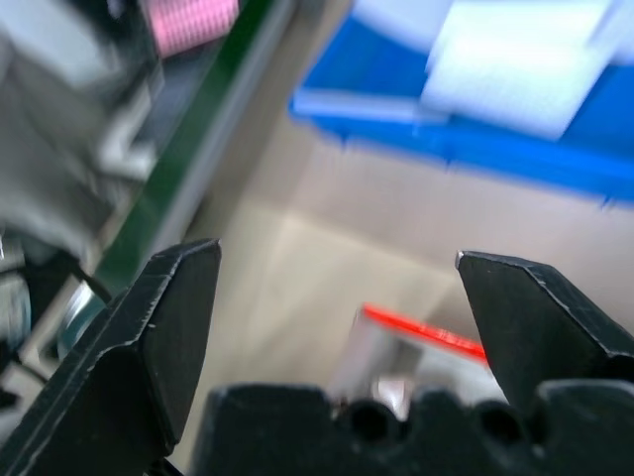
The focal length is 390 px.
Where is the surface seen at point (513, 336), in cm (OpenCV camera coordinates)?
(4.1, 2.0, 7.9)

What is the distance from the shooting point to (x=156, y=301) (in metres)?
0.064

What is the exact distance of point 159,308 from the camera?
0.064 metres

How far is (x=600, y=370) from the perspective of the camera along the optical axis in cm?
5.9

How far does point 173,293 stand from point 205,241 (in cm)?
3.0

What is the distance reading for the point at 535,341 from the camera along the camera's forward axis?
0.072 meters

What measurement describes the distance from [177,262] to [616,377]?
7.5 cm

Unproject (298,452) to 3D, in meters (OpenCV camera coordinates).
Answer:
(-0.002, 0.025, 0.045)

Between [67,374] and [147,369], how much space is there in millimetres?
10

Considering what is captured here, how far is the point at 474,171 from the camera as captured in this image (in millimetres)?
336

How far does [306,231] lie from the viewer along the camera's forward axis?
1.342 ft

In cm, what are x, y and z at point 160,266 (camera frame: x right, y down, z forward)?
(-2.9, 0.6, 7.4)

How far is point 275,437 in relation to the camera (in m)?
0.045

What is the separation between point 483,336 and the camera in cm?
9.1

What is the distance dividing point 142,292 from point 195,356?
1.9 centimetres

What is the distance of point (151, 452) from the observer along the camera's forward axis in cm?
6.6
